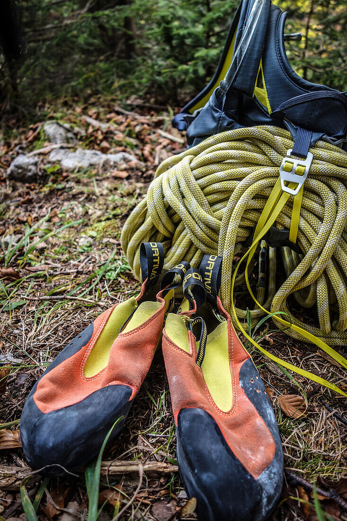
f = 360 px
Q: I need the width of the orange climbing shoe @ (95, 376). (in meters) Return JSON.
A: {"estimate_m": 0.077}
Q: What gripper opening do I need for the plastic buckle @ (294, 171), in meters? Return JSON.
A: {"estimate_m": 0.029}
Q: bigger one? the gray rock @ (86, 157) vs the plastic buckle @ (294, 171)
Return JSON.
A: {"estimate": "gray rock"}
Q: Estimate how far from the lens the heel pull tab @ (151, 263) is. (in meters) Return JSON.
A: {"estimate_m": 0.391}
